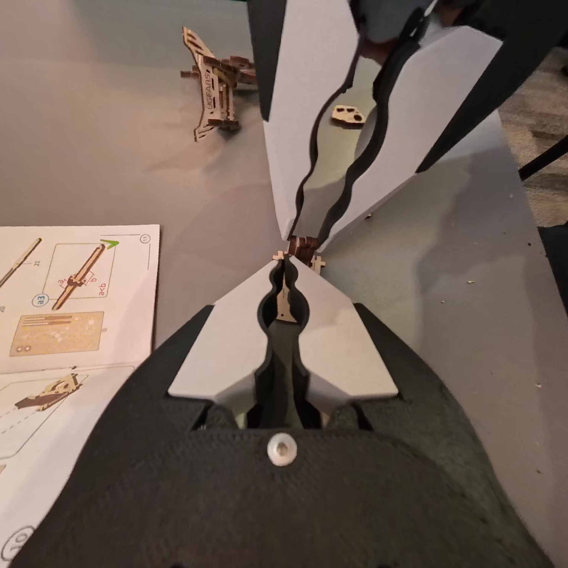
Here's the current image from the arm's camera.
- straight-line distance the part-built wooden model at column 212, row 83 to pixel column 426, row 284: 21 cm.
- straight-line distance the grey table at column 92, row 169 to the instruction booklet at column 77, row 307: 10 cm.
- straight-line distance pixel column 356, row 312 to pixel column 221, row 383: 5 cm.
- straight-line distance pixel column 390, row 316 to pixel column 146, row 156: 21 cm.
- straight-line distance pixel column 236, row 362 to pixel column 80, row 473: 4 cm.
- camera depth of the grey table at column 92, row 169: 17 cm.
